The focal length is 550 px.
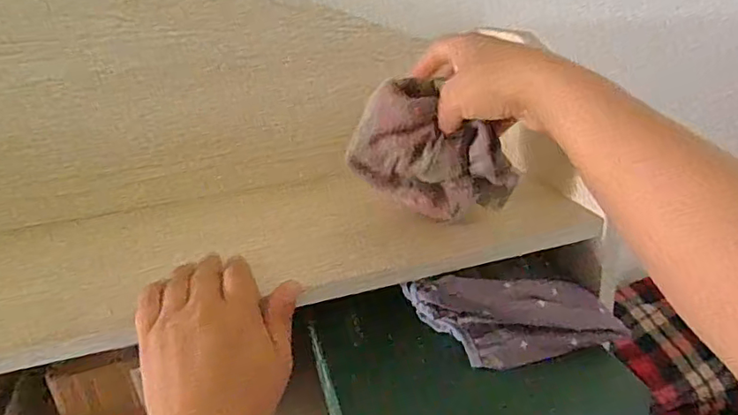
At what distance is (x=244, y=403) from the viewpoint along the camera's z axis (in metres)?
0.33

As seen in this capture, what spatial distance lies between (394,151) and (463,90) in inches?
2.99

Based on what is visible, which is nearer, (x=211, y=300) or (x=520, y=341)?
(x=211, y=300)

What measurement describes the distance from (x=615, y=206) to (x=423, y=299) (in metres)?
0.18

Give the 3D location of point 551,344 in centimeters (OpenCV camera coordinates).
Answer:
(13.9, 10.4, 41.8)

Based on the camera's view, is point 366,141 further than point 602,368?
No

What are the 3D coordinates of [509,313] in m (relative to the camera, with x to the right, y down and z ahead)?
(0.103, 0.077, 0.403)

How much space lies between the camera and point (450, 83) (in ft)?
1.22

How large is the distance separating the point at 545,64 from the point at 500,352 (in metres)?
0.21

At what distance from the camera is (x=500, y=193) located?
43.3 centimetres

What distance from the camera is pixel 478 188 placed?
429 mm

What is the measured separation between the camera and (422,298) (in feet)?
1.45

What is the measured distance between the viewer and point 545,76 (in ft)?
1.11

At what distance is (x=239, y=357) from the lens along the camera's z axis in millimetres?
330

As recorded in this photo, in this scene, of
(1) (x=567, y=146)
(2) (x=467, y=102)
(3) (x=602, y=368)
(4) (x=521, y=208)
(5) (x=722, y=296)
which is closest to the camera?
(5) (x=722, y=296)

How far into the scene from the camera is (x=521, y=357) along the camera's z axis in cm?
41.5

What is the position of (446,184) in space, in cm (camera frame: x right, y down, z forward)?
(6.1, -1.8, 43.2)

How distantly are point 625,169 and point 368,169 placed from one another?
0.19m

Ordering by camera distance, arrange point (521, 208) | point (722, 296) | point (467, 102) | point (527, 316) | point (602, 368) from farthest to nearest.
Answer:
point (602, 368) → point (521, 208) → point (527, 316) → point (467, 102) → point (722, 296)

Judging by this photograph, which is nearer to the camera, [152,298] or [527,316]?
[152,298]

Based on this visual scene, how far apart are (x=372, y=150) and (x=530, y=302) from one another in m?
0.16

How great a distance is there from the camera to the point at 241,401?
324 mm
